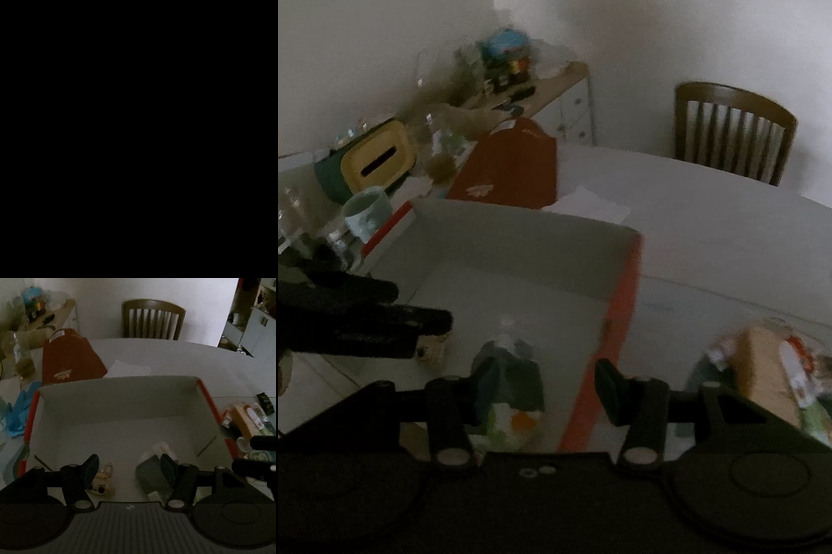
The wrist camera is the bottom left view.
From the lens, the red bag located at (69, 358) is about 0.37 metres away.
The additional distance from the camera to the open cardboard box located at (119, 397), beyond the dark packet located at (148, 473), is 0.04 metres.
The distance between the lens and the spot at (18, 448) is 0.26 metres.
